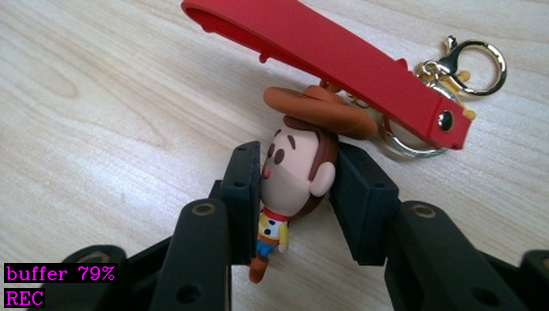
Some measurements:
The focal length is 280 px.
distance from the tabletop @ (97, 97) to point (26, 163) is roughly 4 cm
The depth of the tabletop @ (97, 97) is 12 cm.
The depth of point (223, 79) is 12 cm.
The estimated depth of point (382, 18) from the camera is 12 cm.
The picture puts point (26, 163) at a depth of 13 cm.
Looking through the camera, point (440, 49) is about 11 cm away.
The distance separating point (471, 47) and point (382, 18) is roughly 4 cm.
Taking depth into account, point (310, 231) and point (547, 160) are 10 cm apart.
